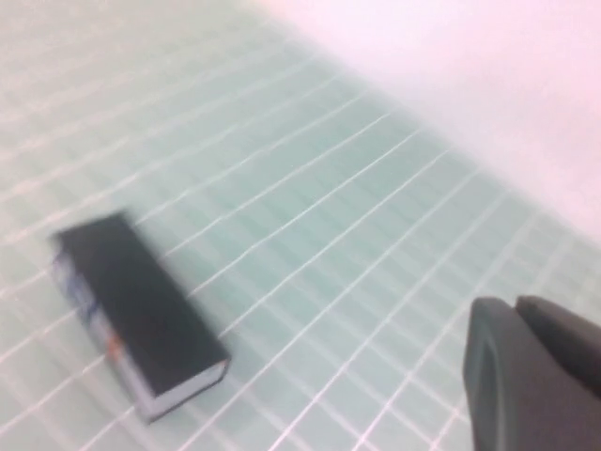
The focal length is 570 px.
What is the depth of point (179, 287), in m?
0.46
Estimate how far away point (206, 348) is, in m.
0.42
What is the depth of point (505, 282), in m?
0.63
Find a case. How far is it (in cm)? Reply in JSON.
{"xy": [142, 304], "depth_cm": 43.7}
